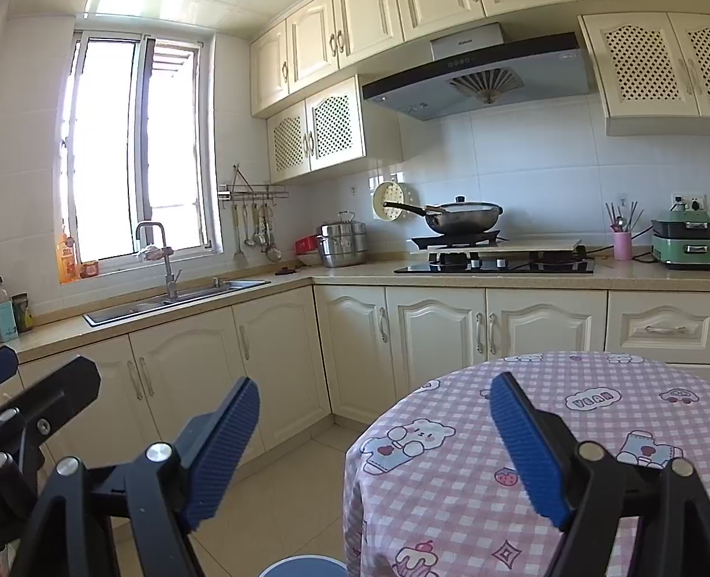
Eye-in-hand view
The distance from the camera to the spot at pixel (x=619, y=192) is 116.1 cm.
In the real scene, the spot at pixel (x=375, y=153) and the spot at pixel (x=619, y=192) are separated by 117.6 cm, point to point.
Comparing how far the spot at pixel (x=634, y=270) and the spot at pixel (x=375, y=153) are from the camera, the farther is the spot at pixel (x=375, y=153).
